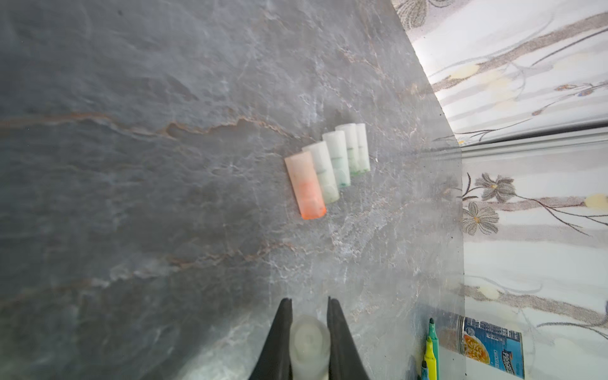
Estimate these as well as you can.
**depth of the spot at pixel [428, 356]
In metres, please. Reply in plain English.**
About 0.297 metres from the camera.

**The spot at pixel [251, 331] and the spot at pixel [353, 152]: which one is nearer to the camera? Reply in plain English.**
The spot at pixel [251, 331], I think.

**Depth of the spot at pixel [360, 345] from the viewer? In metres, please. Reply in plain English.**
That's 0.176 metres.

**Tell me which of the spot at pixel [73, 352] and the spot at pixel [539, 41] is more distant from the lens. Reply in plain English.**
I think the spot at pixel [539, 41].

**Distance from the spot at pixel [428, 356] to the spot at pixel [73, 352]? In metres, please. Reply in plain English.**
I get 0.376 metres.

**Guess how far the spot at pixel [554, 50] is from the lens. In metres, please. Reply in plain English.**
Approximately 0.361 metres.

